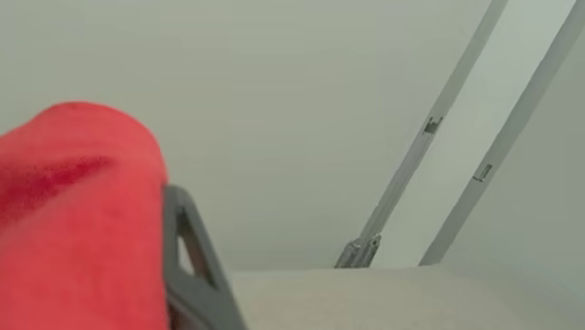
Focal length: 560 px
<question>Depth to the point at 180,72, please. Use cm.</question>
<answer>67.7 cm</answer>
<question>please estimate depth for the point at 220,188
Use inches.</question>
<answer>33.1 in</answer>
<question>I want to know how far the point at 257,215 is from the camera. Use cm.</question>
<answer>94.1 cm</answer>
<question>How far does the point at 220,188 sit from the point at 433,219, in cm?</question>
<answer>42.5 cm</answer>
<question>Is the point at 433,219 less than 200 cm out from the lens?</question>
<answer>Yes</answer>
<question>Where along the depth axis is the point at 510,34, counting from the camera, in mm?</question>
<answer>986 mm</answer>
